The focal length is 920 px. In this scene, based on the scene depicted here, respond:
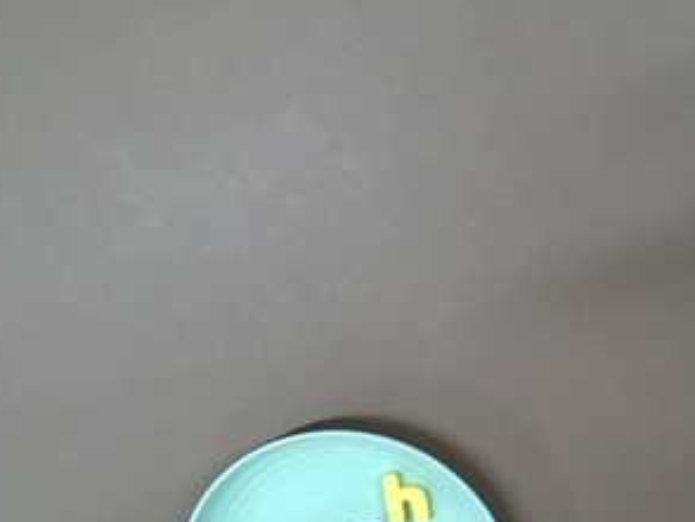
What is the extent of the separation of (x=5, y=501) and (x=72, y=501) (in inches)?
1.72

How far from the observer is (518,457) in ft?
1.72

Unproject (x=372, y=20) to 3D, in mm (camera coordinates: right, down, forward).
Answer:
(15, -132, 507)

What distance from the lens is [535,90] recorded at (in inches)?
19.56

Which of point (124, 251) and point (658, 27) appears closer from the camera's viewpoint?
point (658, 27)

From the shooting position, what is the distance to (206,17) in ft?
1.72

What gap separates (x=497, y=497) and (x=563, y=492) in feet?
0.13

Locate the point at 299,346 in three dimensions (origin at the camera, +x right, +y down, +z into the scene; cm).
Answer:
(-2.7, 5.0, 53.9)

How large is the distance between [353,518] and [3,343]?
237 millimetres

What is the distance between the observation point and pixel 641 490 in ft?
1.69

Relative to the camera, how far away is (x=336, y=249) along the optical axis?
52.8 centimetres

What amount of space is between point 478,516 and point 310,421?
0.11m

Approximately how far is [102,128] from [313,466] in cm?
23.1

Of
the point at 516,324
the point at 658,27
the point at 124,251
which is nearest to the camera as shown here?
the point at 658,27

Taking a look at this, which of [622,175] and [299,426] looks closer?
[622,175]

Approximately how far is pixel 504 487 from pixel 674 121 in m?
0.23

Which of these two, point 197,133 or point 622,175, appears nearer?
point 622,175

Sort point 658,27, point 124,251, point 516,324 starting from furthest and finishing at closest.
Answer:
point 124,251 → point 516,324 → point 658,27

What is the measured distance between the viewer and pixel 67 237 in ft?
1.82

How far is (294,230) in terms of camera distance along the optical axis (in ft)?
1.74

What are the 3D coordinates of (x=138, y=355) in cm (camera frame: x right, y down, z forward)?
(-12.4, 5.7, 55.7)

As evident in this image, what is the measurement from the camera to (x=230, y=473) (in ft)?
1.73

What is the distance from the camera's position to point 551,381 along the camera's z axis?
0.52 metres
